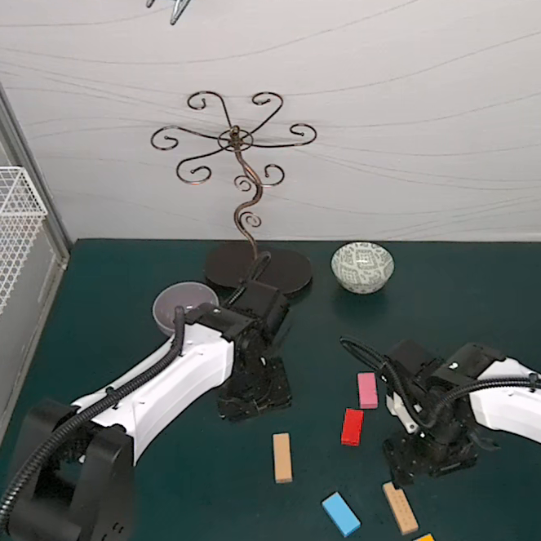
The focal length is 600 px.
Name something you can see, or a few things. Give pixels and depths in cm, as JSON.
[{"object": "brown metal jewelry stand", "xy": [281, 270], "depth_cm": 117.9}, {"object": "patterned white green bowl", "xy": [361, 267], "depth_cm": 118.9}, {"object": "blue block", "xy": [343, 516], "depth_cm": 87.2}]
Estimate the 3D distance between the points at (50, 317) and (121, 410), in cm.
72.8
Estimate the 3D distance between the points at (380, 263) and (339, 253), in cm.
8.5
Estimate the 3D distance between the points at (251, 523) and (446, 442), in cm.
34.1
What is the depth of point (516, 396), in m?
0.584
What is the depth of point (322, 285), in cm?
116.8
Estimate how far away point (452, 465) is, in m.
0.772
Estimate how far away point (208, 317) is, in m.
0.662
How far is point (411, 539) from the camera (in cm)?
85.1
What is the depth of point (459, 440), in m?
0.736
